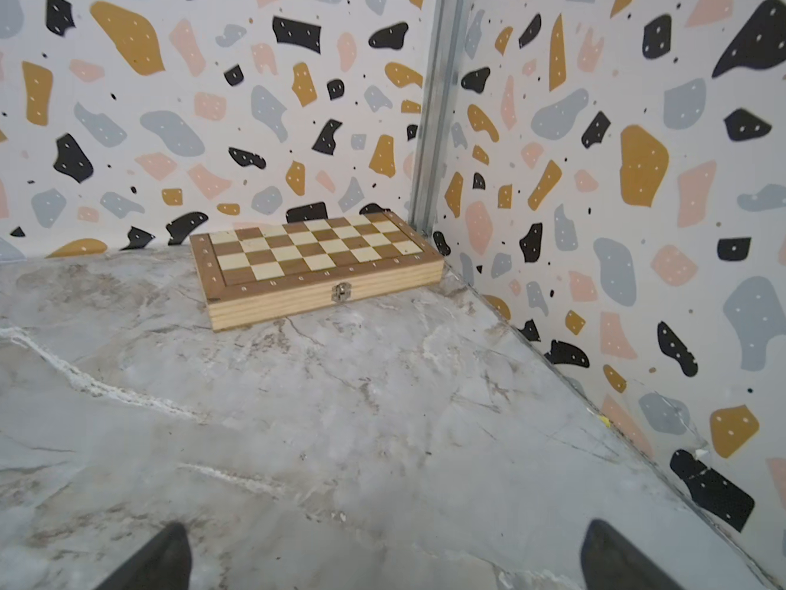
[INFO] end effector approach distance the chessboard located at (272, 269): 28.7 cm
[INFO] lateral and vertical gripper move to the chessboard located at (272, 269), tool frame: Left: 11.1 cm, down: 4.3 cm
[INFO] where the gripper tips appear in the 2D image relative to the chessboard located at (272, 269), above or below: Below
